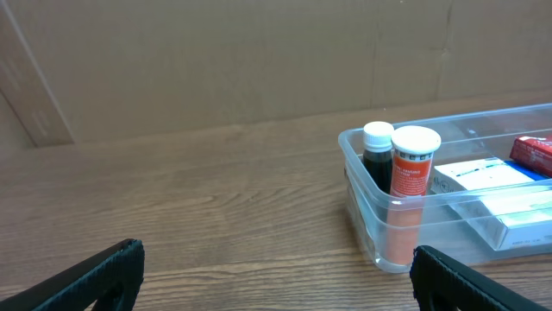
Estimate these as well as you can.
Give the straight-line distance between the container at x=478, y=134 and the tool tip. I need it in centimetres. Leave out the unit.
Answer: 34.7
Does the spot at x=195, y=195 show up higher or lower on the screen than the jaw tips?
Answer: higher
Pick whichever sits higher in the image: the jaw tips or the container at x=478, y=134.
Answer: the container at x=478, y=134
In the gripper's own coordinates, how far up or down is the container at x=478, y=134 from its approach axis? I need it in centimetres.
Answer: 5.2 down
